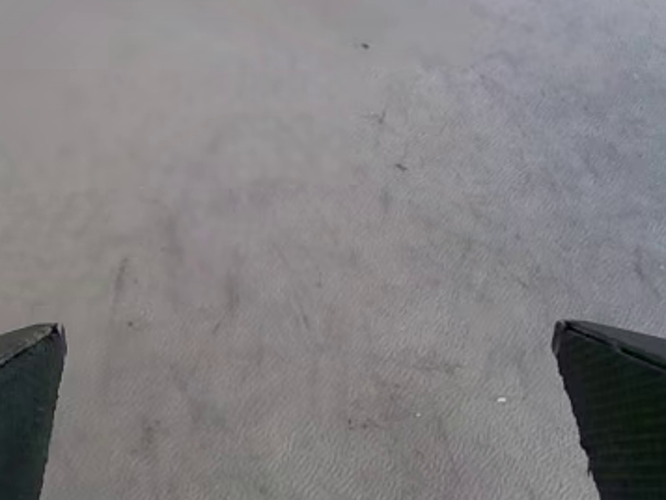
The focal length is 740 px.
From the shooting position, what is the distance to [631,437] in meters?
0.09

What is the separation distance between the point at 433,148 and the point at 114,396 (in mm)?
94

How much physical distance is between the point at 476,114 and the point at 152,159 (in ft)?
0.26

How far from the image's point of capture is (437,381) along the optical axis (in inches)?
5.16

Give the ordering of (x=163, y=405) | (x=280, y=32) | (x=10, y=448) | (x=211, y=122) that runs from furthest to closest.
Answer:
(x=280, y=32) > (x=211, y=122) > (x=163, y=405) > (x=10, y=448)

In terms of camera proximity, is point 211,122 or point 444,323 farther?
point 211,122

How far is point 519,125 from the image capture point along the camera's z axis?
0.18 metres

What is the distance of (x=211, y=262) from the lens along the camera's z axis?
0.448 ft

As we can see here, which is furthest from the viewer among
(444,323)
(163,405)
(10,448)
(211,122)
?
(211,122)

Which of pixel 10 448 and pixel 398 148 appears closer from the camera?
pixel 10 448

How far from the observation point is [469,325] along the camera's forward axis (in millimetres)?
141

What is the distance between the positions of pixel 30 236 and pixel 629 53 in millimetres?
171

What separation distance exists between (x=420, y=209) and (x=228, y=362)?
0.06 m

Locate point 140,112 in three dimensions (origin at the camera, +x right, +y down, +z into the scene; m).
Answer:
(-0.042, -0.030, 0.158)

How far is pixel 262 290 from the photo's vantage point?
135 millimetres

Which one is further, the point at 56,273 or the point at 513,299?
the point at 513,299

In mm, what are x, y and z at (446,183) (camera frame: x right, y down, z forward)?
(24, -14, 166)

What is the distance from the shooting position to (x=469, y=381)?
0.13m

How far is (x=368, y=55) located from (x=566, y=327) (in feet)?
0.35

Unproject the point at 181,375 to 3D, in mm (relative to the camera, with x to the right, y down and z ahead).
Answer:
(-25, 21, 119)

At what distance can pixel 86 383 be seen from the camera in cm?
11.4

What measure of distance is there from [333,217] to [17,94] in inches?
2.87

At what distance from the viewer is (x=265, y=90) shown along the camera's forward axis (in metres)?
0.17
